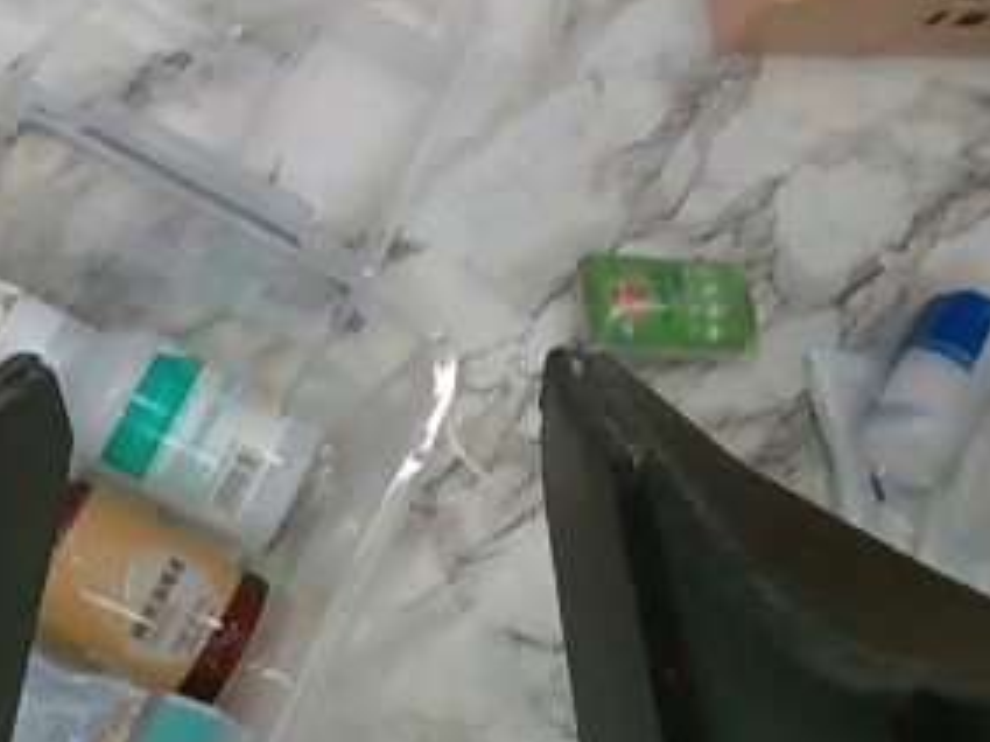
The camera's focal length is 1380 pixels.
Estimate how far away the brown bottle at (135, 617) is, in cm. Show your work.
Real size ~ 4.1 cm
Opposite edges: (112, 668), (178, 529)
Apparent size = sqrt((178 - 112)**2 + (668 - 529)**2) = 154 px
Distance = focal length * real size / apparent size = 1380 * 4.1 / 154 = 36.7 cm
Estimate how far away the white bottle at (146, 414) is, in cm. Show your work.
Real size ~ 3.8 cm
Opposite edges: (116, 470), (180, 353)
Apparent size = sqrt((180 - 116)**2 + (470 - 353)**2) = 133 px
Distance = focal length * real size / apparent size = 1380 * 3.8 / 133 = 39.4 cm
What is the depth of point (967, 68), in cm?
57.7
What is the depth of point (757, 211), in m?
0.524
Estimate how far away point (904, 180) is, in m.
0.547
